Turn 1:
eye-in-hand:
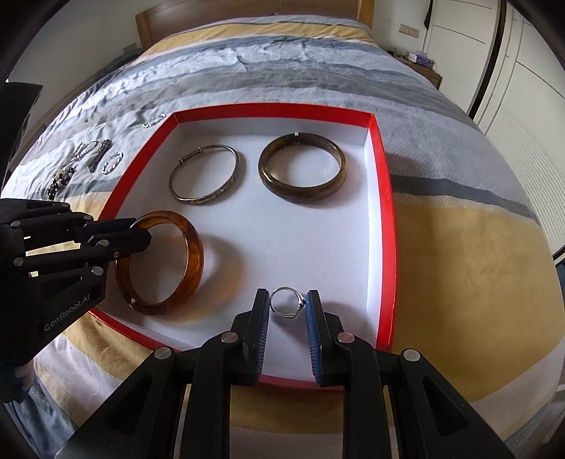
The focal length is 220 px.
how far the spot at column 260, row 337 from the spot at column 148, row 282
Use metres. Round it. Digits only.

0.10

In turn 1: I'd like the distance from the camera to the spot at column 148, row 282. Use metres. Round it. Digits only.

0.13

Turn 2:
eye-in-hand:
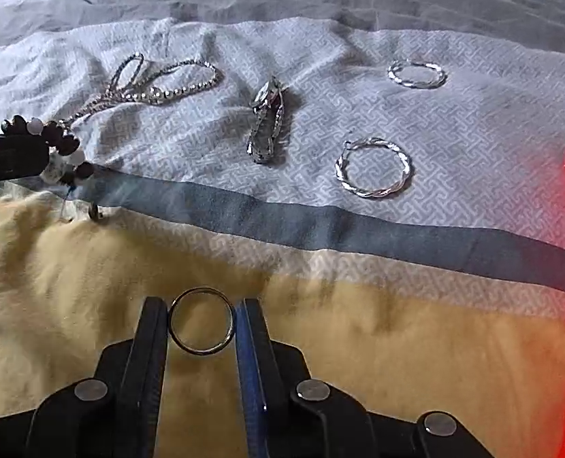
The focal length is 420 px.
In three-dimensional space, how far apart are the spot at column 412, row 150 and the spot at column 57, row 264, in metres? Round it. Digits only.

0.19

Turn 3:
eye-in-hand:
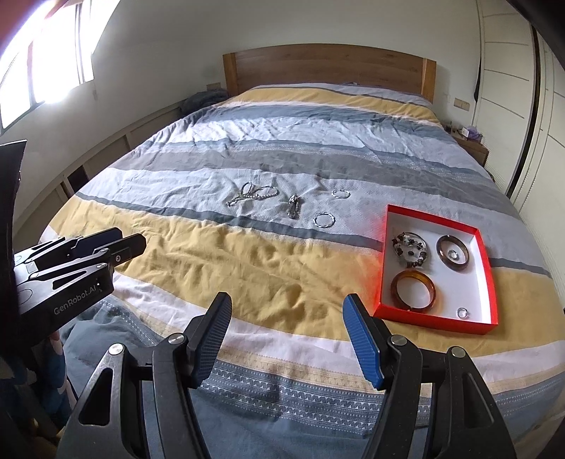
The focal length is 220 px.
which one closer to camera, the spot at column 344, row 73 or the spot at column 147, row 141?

spot at column 147, row 141

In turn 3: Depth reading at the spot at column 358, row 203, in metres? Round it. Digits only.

0.42

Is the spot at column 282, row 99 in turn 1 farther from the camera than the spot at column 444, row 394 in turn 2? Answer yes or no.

Yes

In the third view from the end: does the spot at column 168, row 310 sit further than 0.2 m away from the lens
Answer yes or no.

No

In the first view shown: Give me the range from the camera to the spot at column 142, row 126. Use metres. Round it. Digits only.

0.25

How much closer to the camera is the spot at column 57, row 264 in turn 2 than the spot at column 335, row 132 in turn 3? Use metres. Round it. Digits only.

0.58

